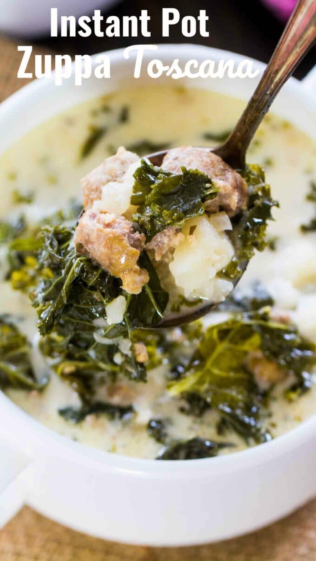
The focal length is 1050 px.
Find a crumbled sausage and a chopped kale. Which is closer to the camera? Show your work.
Crumbled sausage: pixel (215, 173), depth ~ 35.0 cm
Chopped kale: pixel (233, 372), depth ~ 41.5 cm
Depths: 35.0 < 41.5
Closer to the camera: crumbled sausage
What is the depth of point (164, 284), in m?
0.354
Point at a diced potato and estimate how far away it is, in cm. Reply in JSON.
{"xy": [203, 260], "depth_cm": 33.3}
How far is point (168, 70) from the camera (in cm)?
45.9
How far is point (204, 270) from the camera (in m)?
0.334
